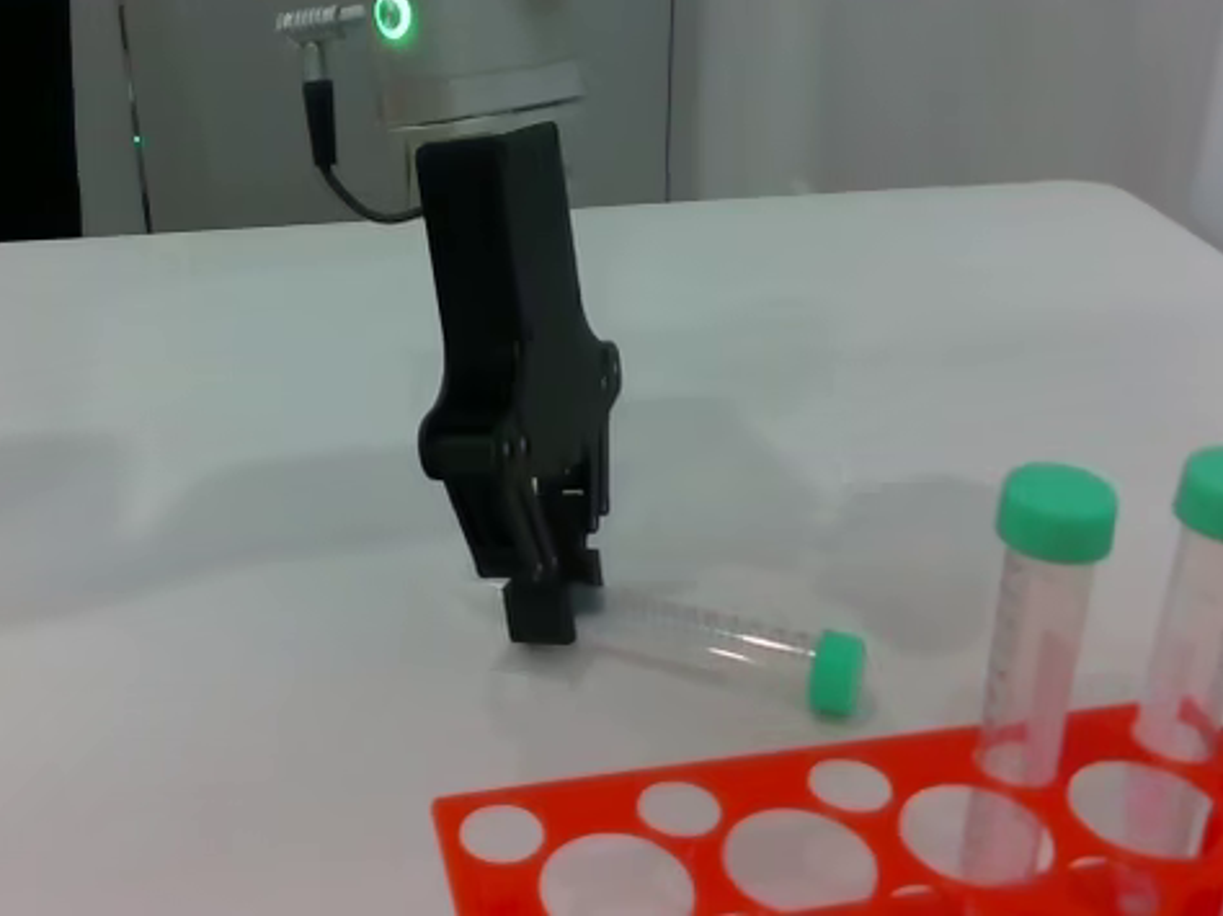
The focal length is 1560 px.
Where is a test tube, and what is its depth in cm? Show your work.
Pixel: (824, 664)
Endpoints: (580, 625), (864, 680)
Size in the image = √((864 - 580)² + (680 - 625)²) = 289 px
Physical size ≈ 8.3 cm
Distance = focal length · physical size / size in the image = 1560 · 8.3 / 289 = 44.8 cm
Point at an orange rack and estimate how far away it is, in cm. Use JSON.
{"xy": [571, 811], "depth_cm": 32.3}
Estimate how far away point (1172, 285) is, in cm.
71.2
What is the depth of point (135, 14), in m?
1.782
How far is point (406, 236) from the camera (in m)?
0.743
